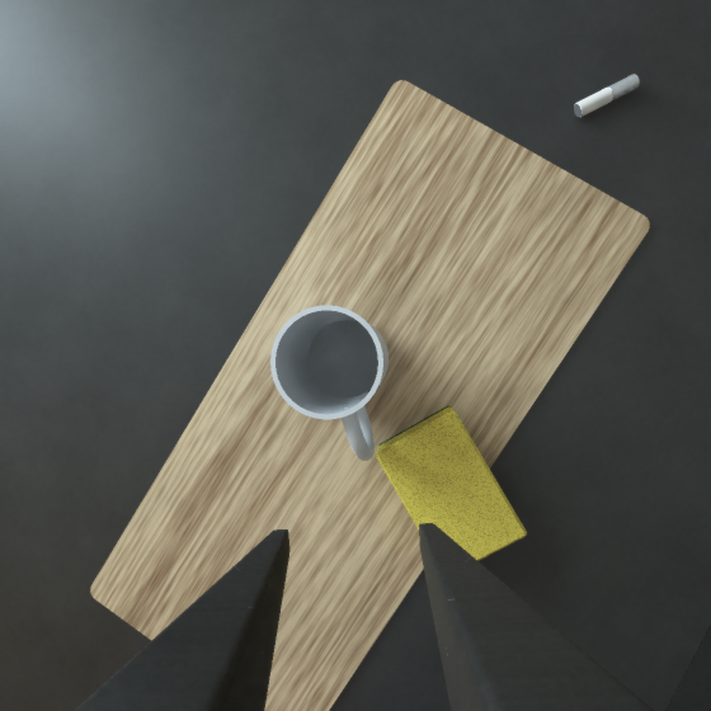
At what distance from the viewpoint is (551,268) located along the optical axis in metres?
0.332

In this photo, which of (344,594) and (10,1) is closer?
(344,594)

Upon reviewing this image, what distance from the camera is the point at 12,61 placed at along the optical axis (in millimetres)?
379

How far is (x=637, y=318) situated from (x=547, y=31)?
22.7cm

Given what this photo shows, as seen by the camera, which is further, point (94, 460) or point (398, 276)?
point (94, 460)

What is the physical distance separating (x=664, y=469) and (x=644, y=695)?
17.2 cm

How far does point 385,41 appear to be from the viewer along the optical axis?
0.344m

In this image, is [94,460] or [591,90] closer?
[591,90]

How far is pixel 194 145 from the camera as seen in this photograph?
0.362m

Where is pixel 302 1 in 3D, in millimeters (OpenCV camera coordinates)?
(-42, -283, 351)

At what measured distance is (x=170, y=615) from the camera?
0.369 m

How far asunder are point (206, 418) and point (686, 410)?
37.1 centimetres

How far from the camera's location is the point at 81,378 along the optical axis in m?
0.377

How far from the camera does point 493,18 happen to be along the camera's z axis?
33.5 centimetres

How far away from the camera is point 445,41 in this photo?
0.339 metres

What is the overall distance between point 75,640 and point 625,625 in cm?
45.2

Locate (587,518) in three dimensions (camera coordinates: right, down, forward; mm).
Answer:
(176, 124, 334)
